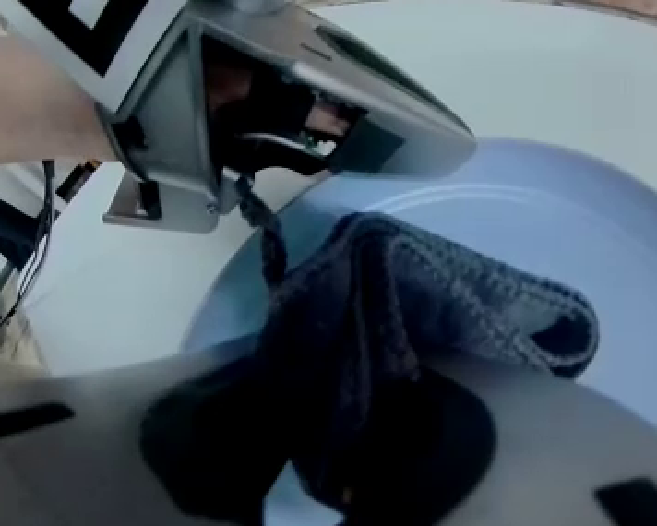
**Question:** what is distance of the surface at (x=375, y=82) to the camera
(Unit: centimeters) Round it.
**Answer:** 8 cm

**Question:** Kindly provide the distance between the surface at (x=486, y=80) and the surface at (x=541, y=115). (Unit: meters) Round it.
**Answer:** 0.06 m

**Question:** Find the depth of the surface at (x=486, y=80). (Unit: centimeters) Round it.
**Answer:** 20 cm

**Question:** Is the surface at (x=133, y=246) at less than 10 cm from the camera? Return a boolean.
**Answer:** False

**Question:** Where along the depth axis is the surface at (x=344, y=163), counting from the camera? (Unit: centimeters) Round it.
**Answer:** 9 cm

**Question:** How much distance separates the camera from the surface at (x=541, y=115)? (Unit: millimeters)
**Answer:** 170 mm

